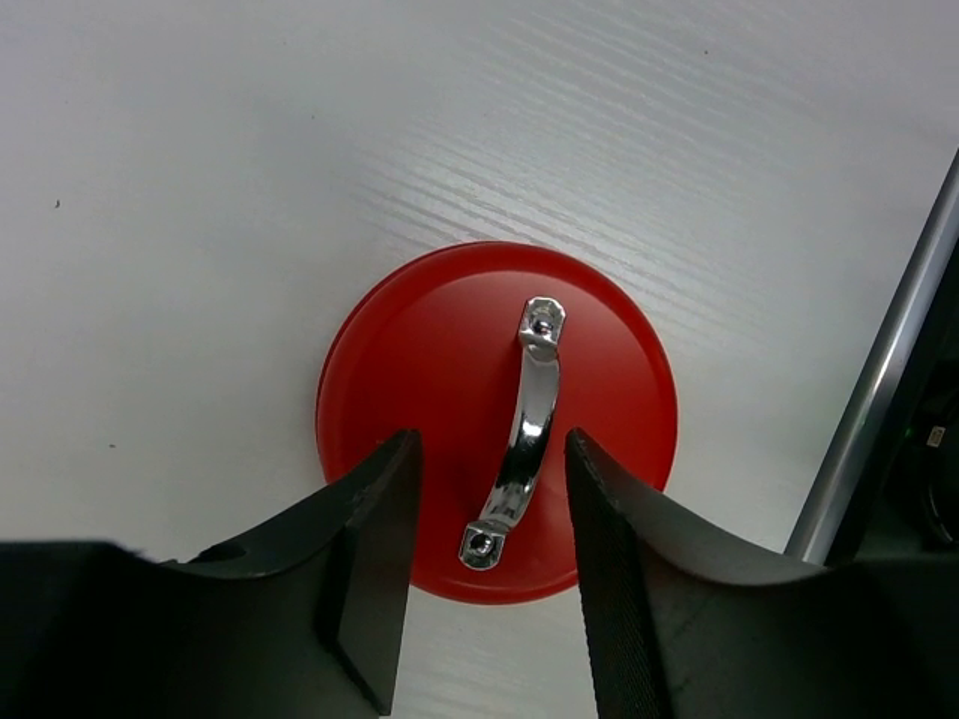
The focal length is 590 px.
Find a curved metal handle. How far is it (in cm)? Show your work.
Pixel: (544, 315)
Edges: (484, 570), (555, 301)
Size in the image = sqrt((555 - 484)^2 + (570 - 301)^2) = 278 px
Physical size ≈ 7.8 cm
Depth = focal length * physical size / size in the image = 590 * 7.8 / 278 = 16.6 cm
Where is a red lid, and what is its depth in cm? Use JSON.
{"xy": [424, 355], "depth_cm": 15.9}
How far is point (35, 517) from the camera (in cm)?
16.3
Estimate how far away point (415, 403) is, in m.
0.16
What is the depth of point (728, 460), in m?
0.20
